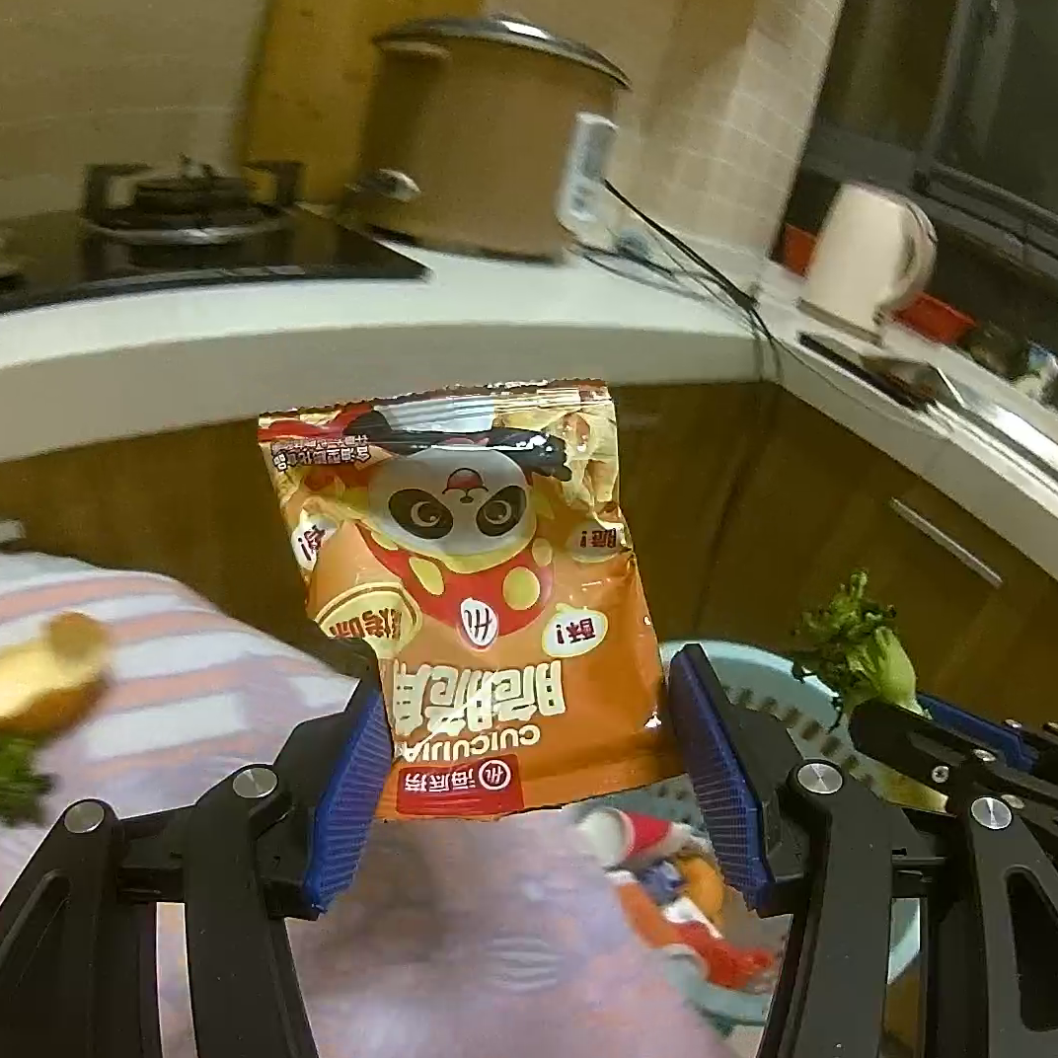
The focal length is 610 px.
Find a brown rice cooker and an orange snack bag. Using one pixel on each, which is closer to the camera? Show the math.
Brown rice cooker: pixel (491, 147), depth ≈ 47.5 cm
Orange snack bag: pixel (476, 591), depth ≈ 12.0 cm
Comparison: 12.0 < 47.5
Closer to the camera: orange snack bag
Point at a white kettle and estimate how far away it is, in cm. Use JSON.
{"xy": [872, 256], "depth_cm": 76.1}
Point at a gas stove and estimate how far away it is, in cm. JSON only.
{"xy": [185, 201], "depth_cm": 41.0}
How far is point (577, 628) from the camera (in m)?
0.120
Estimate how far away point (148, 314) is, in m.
0.265
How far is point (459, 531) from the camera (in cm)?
12.3
